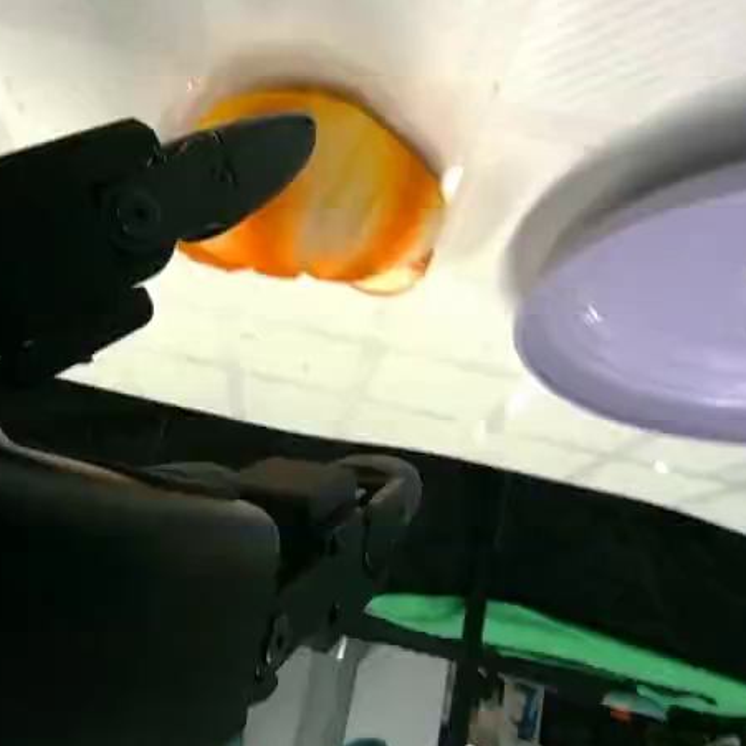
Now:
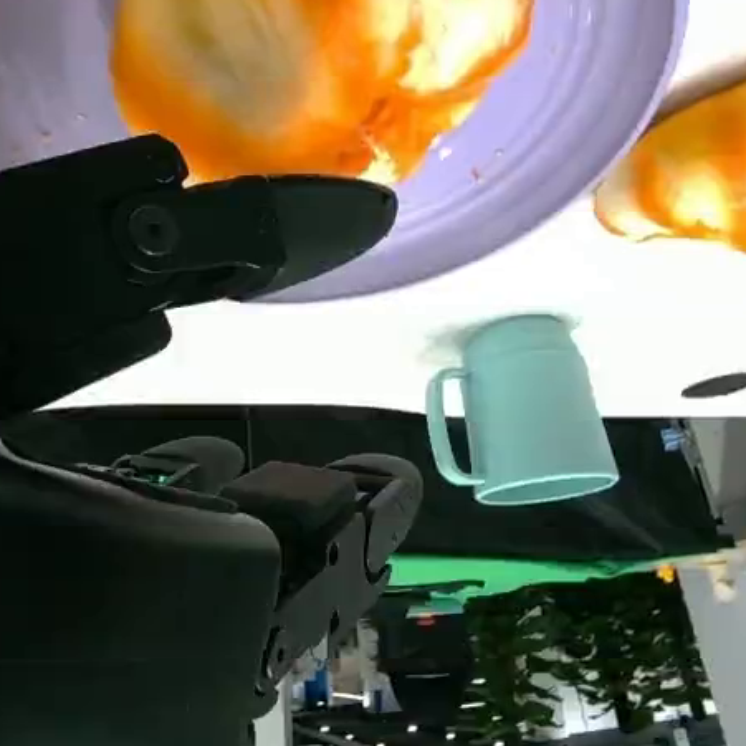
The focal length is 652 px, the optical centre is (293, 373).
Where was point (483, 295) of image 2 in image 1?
out of view
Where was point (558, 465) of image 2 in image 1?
out of view
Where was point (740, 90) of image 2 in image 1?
out of view
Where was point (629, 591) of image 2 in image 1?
out of view
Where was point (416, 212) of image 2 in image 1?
out of view
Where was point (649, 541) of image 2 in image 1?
out of view
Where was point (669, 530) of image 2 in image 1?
out of view
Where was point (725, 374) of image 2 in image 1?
out of view
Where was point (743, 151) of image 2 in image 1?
out of view
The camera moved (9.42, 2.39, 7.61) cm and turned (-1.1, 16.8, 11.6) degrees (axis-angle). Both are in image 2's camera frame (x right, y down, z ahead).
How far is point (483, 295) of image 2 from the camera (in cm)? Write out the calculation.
Same point in image 1: out of view, so can't triangulate
Depth by eye ≈ 34.1 cm
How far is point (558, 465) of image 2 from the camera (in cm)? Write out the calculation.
Same point in image 1: out of view, so can't triangulate
Depth by eye ≈ 33.5 cm
